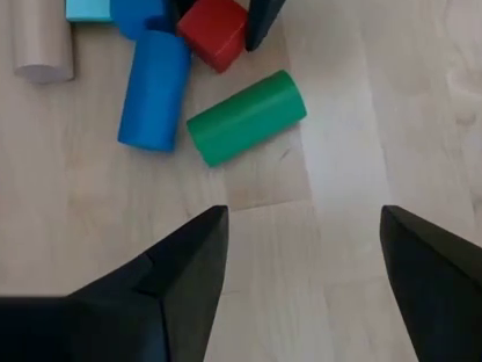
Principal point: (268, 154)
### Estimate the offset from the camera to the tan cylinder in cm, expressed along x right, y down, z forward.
[-12.4, -6.4, 20.1]

